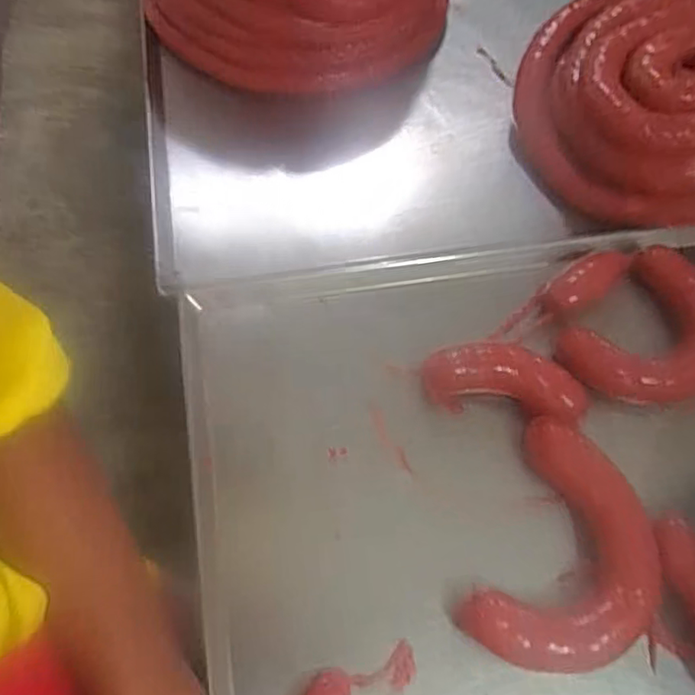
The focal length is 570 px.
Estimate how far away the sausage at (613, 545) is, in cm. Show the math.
Opposite edges: (595, 445), (509, 663)
Physical span ≈ 17.4 cm
Apparent span = √((595 - 509)² + (663 - 445)²) = 234 px
Distance from the camera = focal length × physical span / apparent span = 570 × 17.4 / 234 = 42.4 cm
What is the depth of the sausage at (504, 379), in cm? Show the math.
Opposite edges: (420, 370), (585, 389)
Physical span ≈ 13.8 cm
Apparent span = √((585 - 420)² + (389 - 370)²) = 166 px
Distance from the camera = focal length × physical span / apparent span = 570 × 13.8 / 166 = 47.4 cm
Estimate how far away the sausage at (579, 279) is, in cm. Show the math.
Opposite edges: (543, 313), (624, 253)
Physical span ≈ 9.3 cm
Apparent span = √((624 - 543)² + (313 - 253)²) = 101 px
Distance from the camera = focal length × physical span / apparent span = 570 × 9.3 / 101 = 52.5 cm
